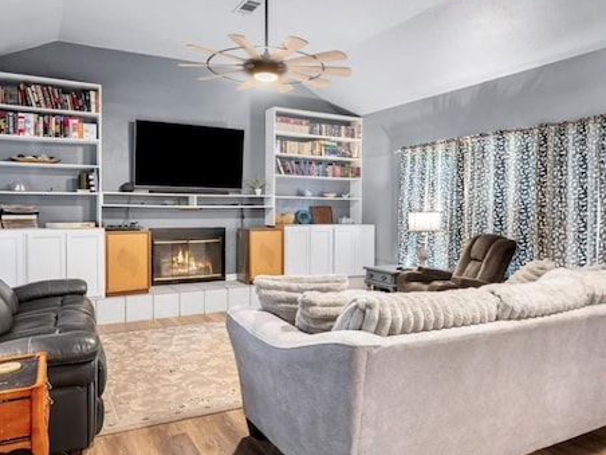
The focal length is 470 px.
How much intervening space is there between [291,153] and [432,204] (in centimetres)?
205

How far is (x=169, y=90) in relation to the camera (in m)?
6.05

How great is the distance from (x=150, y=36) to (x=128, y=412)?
4095 millimetres

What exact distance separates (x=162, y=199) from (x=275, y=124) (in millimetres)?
1816

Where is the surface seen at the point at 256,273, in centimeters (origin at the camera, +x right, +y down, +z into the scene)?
(-59, 58, 613)

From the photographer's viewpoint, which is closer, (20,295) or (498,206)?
(20,295)

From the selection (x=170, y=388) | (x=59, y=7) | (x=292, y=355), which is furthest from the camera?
(x=59, y=7)

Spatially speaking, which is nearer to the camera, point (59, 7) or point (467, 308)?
point (467, 308)

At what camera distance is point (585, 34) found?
4065 millimetres

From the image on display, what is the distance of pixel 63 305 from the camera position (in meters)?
3.71

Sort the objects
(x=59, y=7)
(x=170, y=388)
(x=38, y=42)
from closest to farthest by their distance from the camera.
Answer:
(x=170, y=388)
(x=59, y=7)
(x=38, y=42)

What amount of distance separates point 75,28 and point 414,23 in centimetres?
361

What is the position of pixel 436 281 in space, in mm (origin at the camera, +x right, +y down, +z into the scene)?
(1409, 561, 5053)

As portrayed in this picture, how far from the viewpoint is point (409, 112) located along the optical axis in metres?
6.31

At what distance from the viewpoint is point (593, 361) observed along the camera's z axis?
8.10 ft

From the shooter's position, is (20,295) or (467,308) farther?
(20,295)

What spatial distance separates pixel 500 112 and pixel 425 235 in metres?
1.75

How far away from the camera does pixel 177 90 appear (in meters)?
6.11

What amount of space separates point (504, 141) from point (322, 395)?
13.3ft

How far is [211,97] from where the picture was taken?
6314mm

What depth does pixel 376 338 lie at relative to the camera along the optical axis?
70.5 inches

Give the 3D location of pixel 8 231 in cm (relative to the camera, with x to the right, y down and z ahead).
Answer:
(-298, 4, 478)

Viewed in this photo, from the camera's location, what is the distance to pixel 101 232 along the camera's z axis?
5.19 meters
